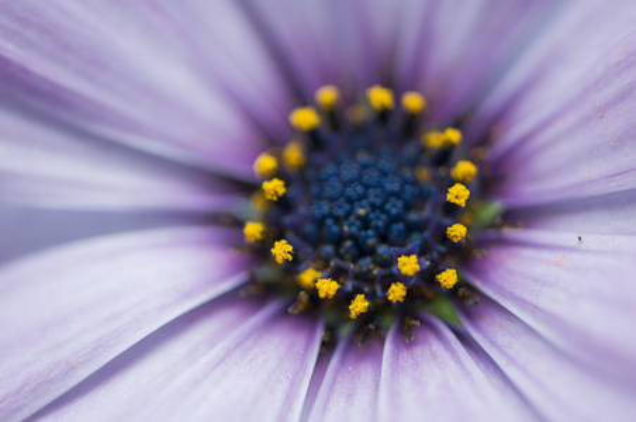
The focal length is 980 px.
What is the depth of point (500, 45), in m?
0.055
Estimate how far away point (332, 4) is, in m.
0.058
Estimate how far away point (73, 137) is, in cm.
5.4
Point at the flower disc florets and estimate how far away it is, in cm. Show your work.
Pixel: (363, 210)
Edges: (315, 305), (420, 94)
Size in pixels = √((420 − 315)² + (305 − 94)²) = 236 px
Actual size ≈ 1.3 cm
Depth = focal length × actual size ÷ size in pixels = 980 × 1.3 ÷ 236 = 5.4 cm
